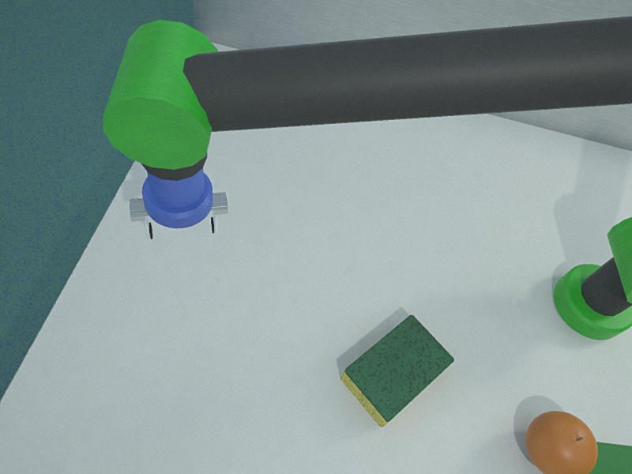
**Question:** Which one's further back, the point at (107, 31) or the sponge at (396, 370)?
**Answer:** point at (107, 31)

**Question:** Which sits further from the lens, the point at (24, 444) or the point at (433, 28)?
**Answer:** point at (433, 28)

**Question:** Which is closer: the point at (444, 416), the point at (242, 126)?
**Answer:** point at (242, 126)

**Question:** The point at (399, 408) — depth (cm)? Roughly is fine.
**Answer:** 57

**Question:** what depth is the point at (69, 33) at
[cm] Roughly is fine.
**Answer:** 195

